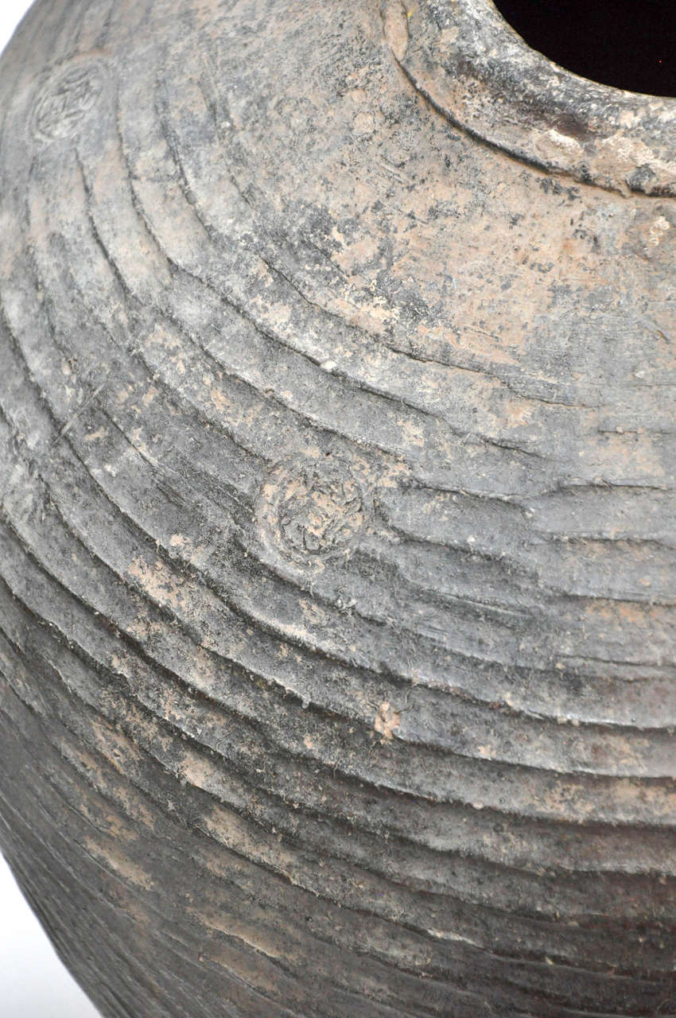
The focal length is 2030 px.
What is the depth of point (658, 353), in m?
0.519
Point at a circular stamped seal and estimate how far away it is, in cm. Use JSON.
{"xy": [312, 508], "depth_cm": 53.1}
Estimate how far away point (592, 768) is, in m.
0.514
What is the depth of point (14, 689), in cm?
58.7
